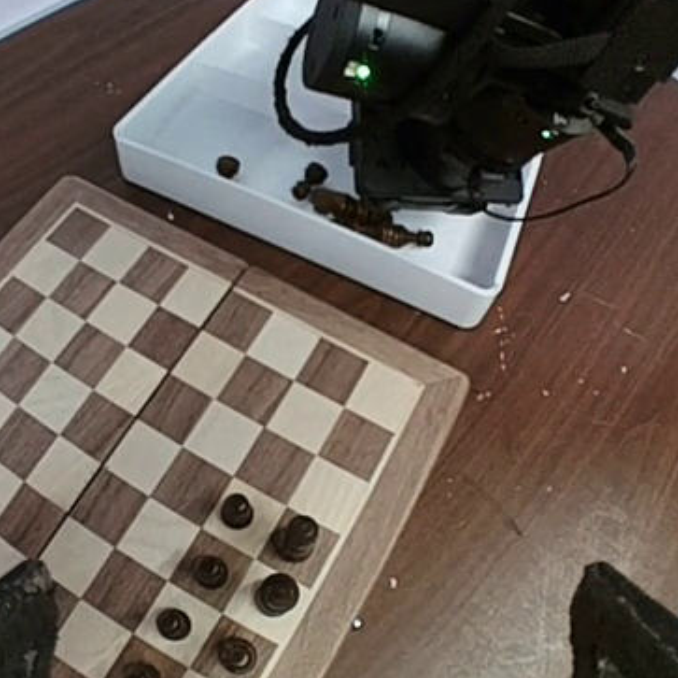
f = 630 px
**Question:** From the fingertips, how far forward (along the gripper axis) is the board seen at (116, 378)? Report lengths in cm. A rough figure will do. Write numbers in words.
**Answer:** Twenty-one centimetres

**Question:** From the fingertips, how far forward (along the gripper axis) is the white compartmented tray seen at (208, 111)? Report lengths in cm. A rough figure will do. Write numbers in words.
**Answer:** Forty-two centimetres

**Question:** Determine the left-right offset of the white compartmented tray from the fingertips. Report lengths in cm. A rough figure will do. Write numbers in words.
**Answer:** Left by eight centimetres

**Question:** To get my fingers lined up with the board, which way and how far do I move sideways? Report lengths in cm. A rough figure will do. Write numbers in words.
**Answer:** Left by eleven centimetres

**Question:** Is moving up or moving down in the wrist cam view what aims the gripper at the white compartmented tray?
**Answer:** Up

